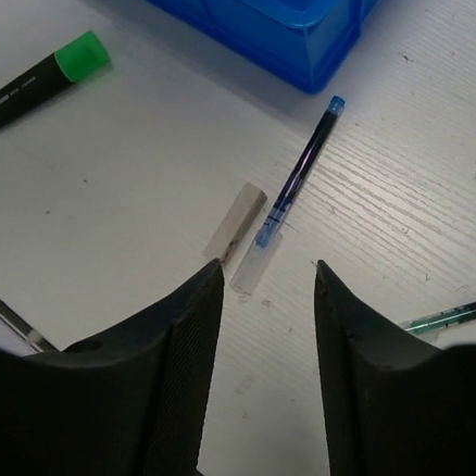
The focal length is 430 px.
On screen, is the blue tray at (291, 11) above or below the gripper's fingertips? above
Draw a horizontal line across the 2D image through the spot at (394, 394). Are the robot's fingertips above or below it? above
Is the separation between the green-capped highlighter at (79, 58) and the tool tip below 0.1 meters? nope
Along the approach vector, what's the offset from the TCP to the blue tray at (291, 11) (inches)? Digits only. 5.2
